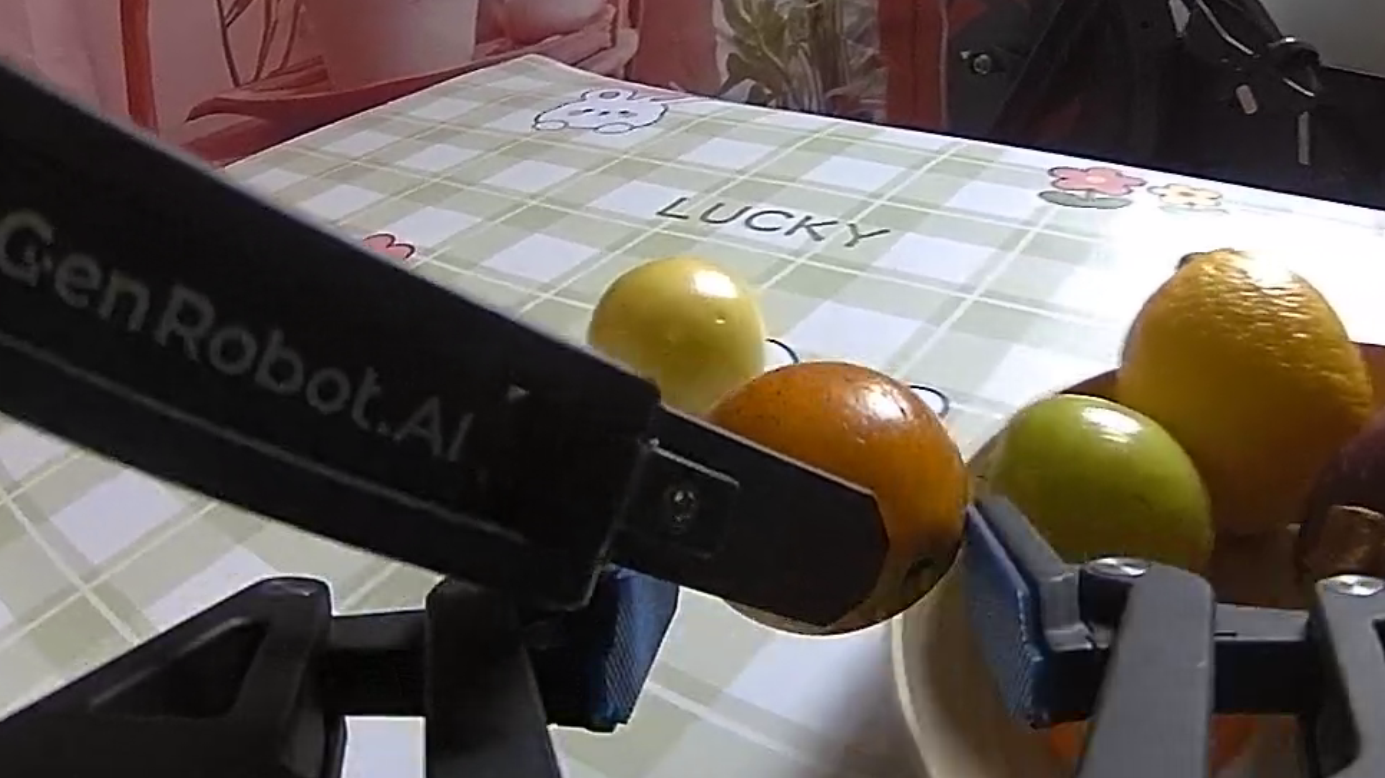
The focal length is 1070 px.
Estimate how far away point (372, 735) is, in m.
0.179
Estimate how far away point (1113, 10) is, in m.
1.140
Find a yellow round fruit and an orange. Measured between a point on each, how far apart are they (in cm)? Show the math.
Yellow round fruit: pixel (1239, 356), depth ≈ 20.3 cm
Orange: pixel (849, 421), depth ≈ 13.2 cm
Offset across the image ≈ 8.1 cm
Depth offset = 20.3 − 13.2 = 7.1 cm
Straight-line distance = √(offset across the image² + depth offset²) = √(8.1² + 7.1²) = 10.8 cm
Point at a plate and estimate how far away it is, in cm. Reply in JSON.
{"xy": [977, 757], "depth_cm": 16.6}
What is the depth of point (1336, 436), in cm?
19.5
